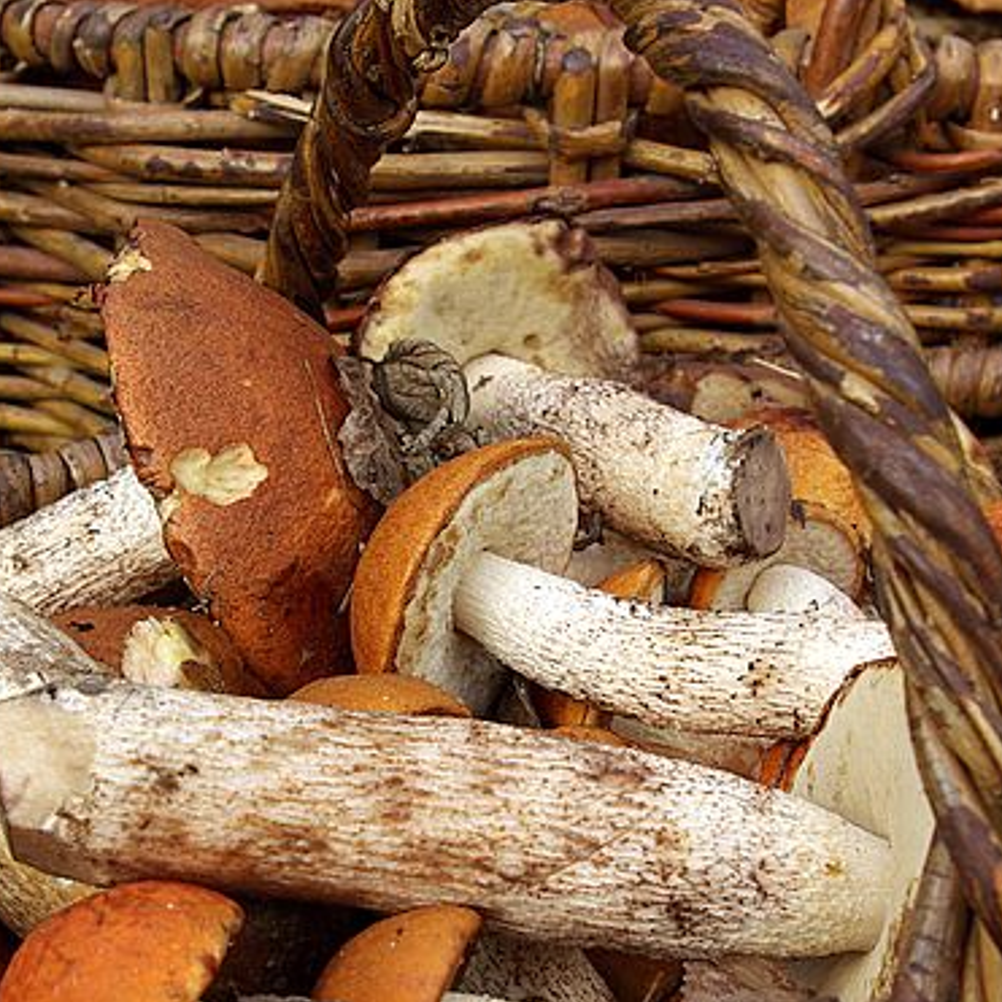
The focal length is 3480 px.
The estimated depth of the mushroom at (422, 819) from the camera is 0.57 metres.
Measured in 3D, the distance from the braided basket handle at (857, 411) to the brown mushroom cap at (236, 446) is 0.14 metres.
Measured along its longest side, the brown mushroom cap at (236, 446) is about 0.08 metres.
